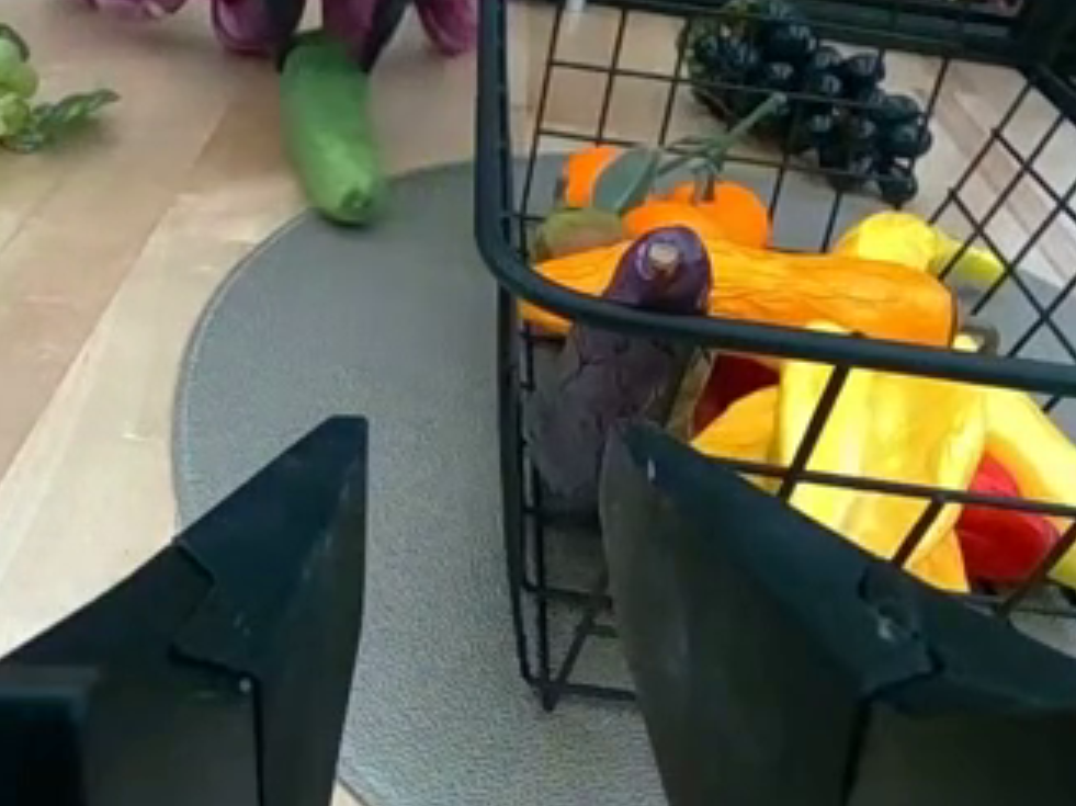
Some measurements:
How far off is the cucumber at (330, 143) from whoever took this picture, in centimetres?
~43.6 cm

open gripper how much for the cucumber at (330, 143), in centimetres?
~3.8 cm

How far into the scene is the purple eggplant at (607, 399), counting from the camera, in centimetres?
~26.0 cm

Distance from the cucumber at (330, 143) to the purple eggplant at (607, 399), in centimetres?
~21.0 cm

